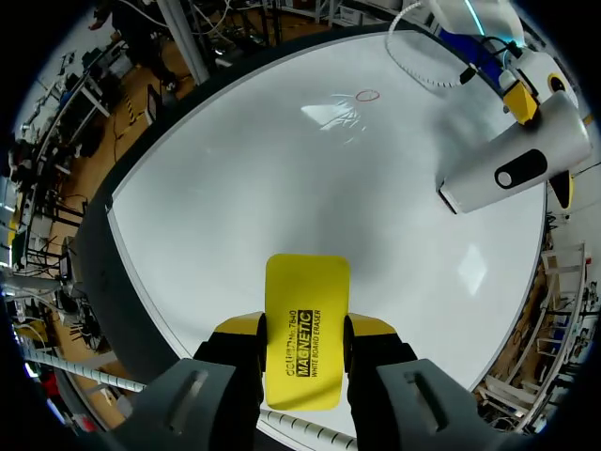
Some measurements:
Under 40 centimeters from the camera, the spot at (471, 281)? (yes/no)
Yes.
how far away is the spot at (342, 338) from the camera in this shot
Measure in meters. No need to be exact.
0.09 meters.
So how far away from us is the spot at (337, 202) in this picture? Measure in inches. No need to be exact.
7 inches.
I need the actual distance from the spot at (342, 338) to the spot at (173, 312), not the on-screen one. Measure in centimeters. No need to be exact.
18 centimeters.
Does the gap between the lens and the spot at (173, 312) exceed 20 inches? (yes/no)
No.
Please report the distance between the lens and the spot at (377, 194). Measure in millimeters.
188 millimeters.
